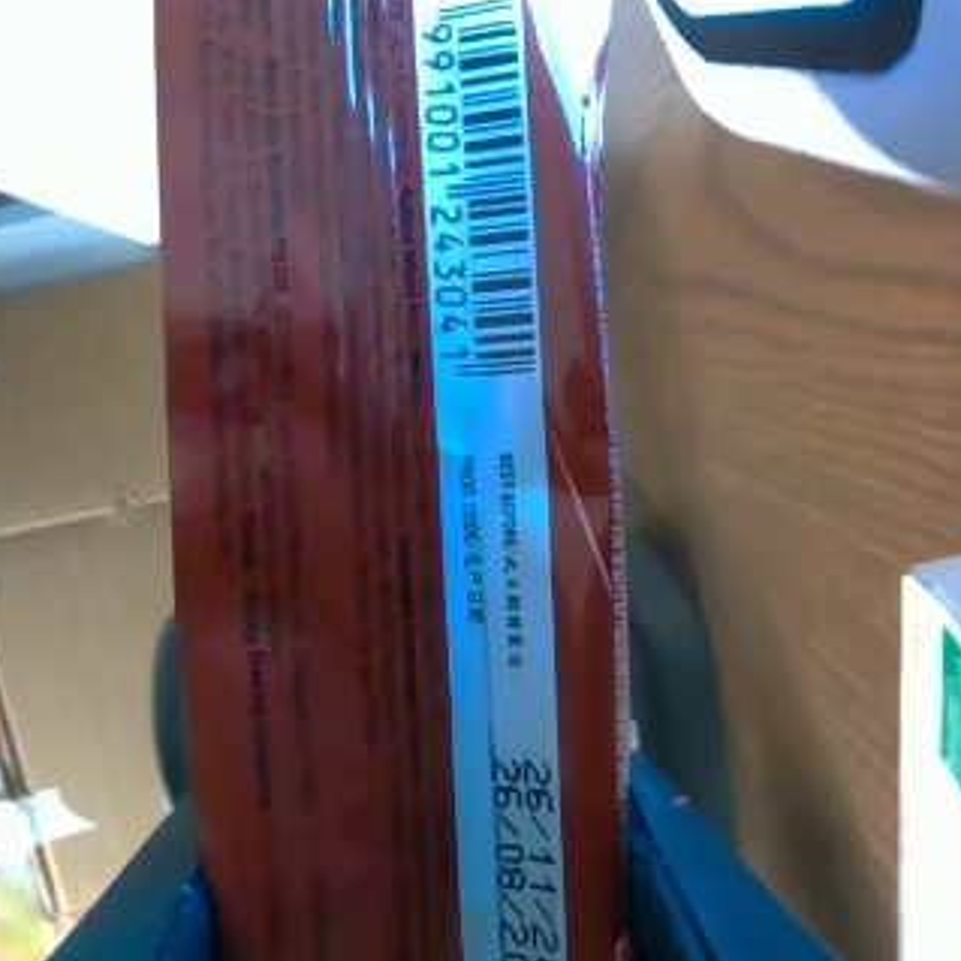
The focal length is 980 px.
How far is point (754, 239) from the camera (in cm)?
31.5
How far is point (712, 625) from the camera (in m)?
0.50
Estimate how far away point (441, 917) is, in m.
0.07
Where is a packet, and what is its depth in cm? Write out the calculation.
Position in the image: (393, 435)
Edge pixels: (173, 497), (615, 484)
Apparent size = sqrt((615 - 173)^2 + (497 - 484)^2) = 442 px
True size ≈ 3.4 cm
Distance from the camera = focal length * true size / apparent size = 980 * 3.4 / 442 = 7.5 cm
